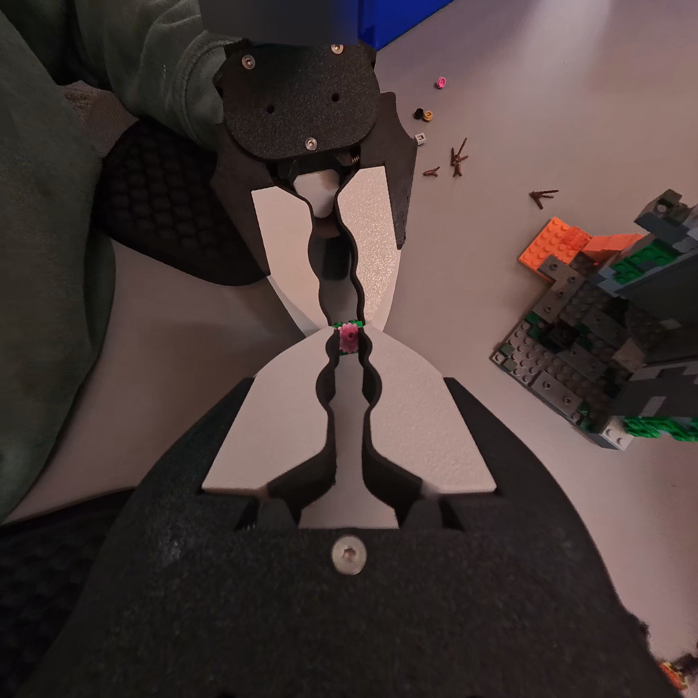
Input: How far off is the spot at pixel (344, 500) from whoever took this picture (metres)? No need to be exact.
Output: 0.21 metres
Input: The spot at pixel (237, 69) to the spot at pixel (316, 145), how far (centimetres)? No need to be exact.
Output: 5 centimetres
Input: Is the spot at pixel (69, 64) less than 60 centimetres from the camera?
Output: yes
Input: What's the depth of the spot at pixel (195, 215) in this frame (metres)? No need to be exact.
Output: 0.24 metres
